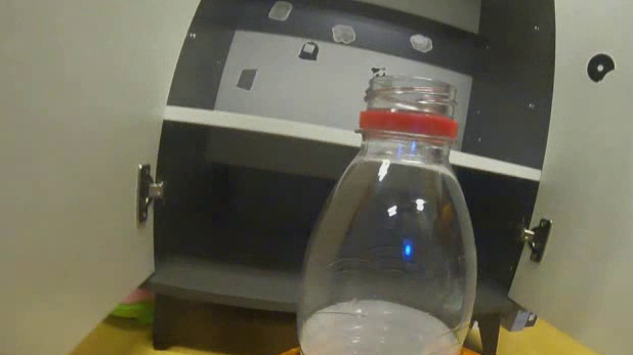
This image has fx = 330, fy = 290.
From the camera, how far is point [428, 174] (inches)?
~3.6 inches
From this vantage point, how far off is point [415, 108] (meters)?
~0.092 meters
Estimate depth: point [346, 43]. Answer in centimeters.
~57.0 centimeters
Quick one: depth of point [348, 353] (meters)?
~0.087 meters
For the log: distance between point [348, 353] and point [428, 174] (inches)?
~2.7 inches
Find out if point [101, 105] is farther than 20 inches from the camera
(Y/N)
N
